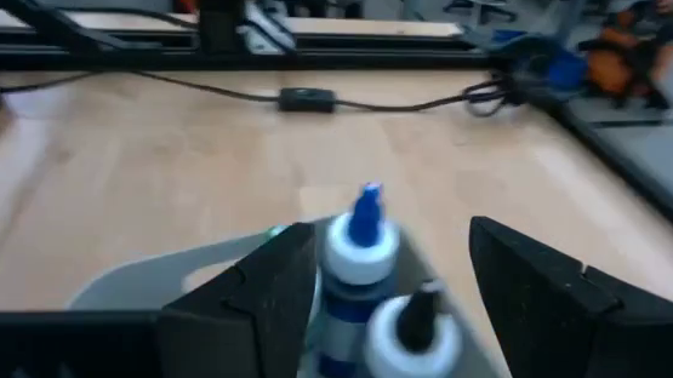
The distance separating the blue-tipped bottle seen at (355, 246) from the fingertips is 3.9 cm.
